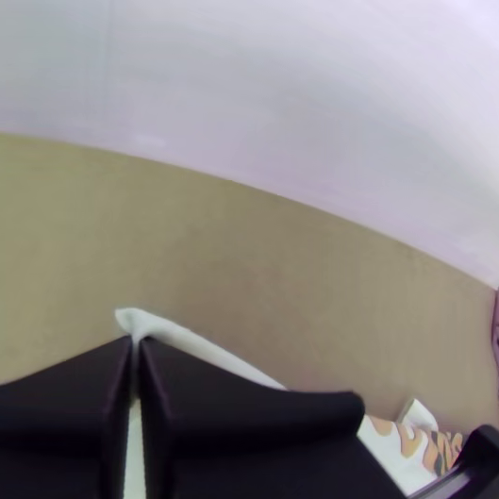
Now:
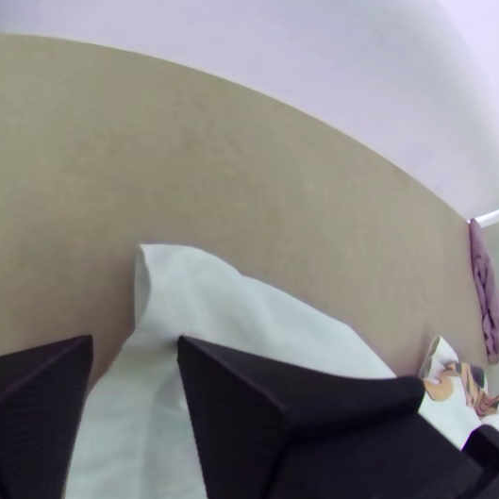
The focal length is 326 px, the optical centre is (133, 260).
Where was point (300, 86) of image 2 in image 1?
[313, 174]
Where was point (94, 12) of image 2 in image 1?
[145, 121]
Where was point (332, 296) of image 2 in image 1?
[294, 351]
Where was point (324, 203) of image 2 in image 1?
[302, 279]
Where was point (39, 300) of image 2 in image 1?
[83, 323]
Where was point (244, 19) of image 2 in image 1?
[260, 124]
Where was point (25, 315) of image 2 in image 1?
[74, 330]
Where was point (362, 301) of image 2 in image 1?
[328, 358]
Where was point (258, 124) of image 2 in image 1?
[255, 217]
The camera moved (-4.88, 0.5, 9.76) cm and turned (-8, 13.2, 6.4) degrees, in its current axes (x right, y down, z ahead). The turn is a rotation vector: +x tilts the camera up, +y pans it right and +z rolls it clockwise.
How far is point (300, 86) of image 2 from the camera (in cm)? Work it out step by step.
Match in image 1: (313, 174)
Lens distortion: too large to triangulate
Depth by eye ≈ 26.7 cm
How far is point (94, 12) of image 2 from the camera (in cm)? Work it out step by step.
Match in image 1: (145, 121)
Lens distortion: too large to triangulate
Depth by eye ≈ 20.2 cm
